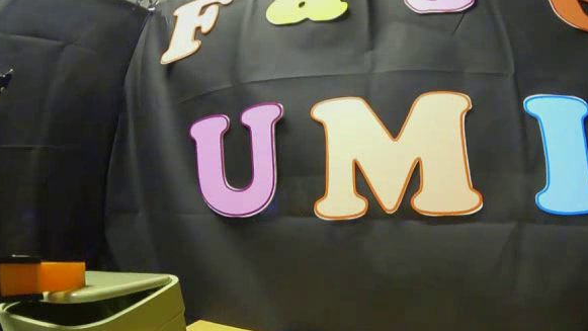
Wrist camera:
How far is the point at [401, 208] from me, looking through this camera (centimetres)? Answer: The depth is 66.7cm.
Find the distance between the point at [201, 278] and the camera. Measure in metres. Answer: Approximately 0.861m.
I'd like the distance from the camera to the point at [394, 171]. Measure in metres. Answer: Roughly 0.688m from the viewpoint.
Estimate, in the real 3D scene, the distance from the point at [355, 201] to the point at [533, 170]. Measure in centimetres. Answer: It's about 39.5cm.
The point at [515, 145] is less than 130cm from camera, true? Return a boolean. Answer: True
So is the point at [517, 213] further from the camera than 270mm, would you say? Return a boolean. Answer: True
